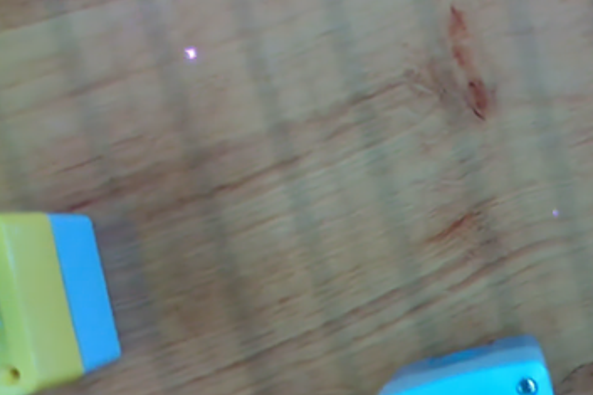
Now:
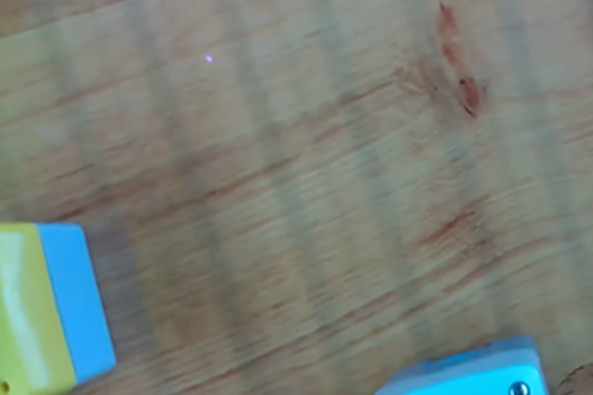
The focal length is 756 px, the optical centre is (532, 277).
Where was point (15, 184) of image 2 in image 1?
[23, 173]
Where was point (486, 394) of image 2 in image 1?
[494, 388]
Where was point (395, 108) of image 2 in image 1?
[405, 108]
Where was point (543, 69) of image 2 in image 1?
[550, 74]
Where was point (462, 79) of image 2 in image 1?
[471, 82]
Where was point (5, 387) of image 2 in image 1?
[16, 373]
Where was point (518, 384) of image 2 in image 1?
[525, 380]
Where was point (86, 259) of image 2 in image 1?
[93, 250]
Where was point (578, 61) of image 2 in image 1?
[585, 67]
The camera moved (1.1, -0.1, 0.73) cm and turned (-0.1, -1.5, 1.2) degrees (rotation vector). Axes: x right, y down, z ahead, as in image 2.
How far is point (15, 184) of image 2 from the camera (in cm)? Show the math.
Match in image 1: (23, 173)
Lens distortion: small
With the camera's turn undone = (23, 173) rotated by (0.1, 1.5, -1.2) degrees = (49, 184)
Shift in x = 49 − 15 = 34 px
Pixels from centre = 49 − 532 = -483 px
Depth = (focal length × move right − pixels from centre × move ahead) / shift = (756 × 1.1 − (-483) × 0.73) / 34 = (831.6 − (-352.59)) / 34 = 1184.19 / 34 = 34.8 cm
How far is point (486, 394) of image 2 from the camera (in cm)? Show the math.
Match in image 1: (494, 388)
Lens distortion: small
With the camera's turn undone = (494, 388) rotated by (0.1, 1.5, -1.2) degrees = (516, 387)
Shift in x = 516 − 486 = 30 px
Pixels from centre = 516 − 532 = -16 px
Depth = (focal length × move right − pixels from centre × move ahead) / shift = (756 × 1.1 − (-16) × 0.73) / 30 = (831.6 − (-11.68)) / 30 = 843.28 / 30 = 28.1 cm
